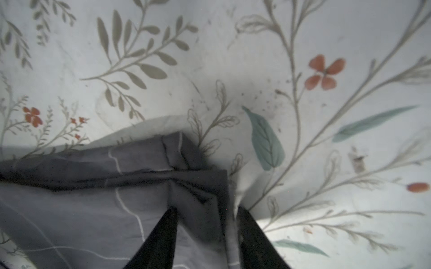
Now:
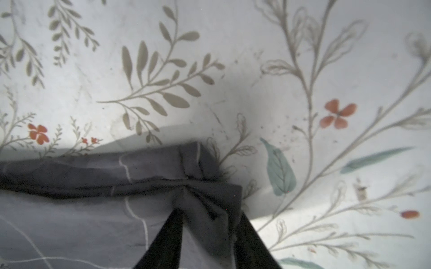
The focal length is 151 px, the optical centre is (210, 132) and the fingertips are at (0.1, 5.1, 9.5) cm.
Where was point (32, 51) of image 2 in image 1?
[18, 32]
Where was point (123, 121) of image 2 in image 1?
[106, 98]
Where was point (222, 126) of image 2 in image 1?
[201, 96]
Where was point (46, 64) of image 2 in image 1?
[31, 44]
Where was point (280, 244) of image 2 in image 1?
[273, 224]
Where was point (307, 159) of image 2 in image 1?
[294, 127]
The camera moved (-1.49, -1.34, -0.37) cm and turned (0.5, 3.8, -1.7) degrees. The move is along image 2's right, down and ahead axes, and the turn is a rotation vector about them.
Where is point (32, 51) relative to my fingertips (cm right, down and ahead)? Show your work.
In image 1: (18, 32)
Lens distortion: small
Without the rotation = (18, 32) rotated by (-0.5, -3.8, 1.7) degrees = (-6, 18)
Shift in x = -6 - 32 = -38 px
Pixels from centre = -6 - 210 = -216 px
Depth = (focal length * move right - pixels from centre * move ahead) / shift = (151 * (-1.49) - (-216) * (-0.37)) / (-38) = (-224.99 - 79.92) / (-38) = -304.91 / (-38) = 8.0 cm
Right of the camera ~ -9.5 cm
Down from the camera ~ -4.0 cm
Offset = (right, down, depth) - fingertips = (-9.5, -4.0, 8.0) - (0.1, 5.1, 9.5) = (-9.6, -9.1, -1.5) cm
Between the fingers? no
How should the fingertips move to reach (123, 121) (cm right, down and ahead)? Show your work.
In image 1: (106, 98)
Lens distortion: small
Without the rotation = (106, 98) rotated by (-0.5, -3.8, 1.7) degrees = (92, 94)
Shift in x = 92 - 123 = -31 px
Pixels from centre = 92 - 210 = -118 px
Depth = (focal length * move right - pixels from centre * move ahead) / shift = (151 * (-1.49) - (-118) * (-0.37)) / (-31) = (-224.99 - 43.66) / (-31) = -268.65 / (-31) = 8.7 cm
Right of the camera = (x - centre x) * depth / focal length = (123 - 210) * 8.7 / 151 = -5.0 cm
Down from the camera = (y - centre y) * depth / focal length = (121 - 132) * 8.7 / 151 = -0.6 cm
Offset = (right, down, depth) - fingertips = (-5.0, -0.6, 8.7) - (0.1, 5.1, 9.5) = (-5.1, -5.7, -0.8) cm
Between the fingers? no
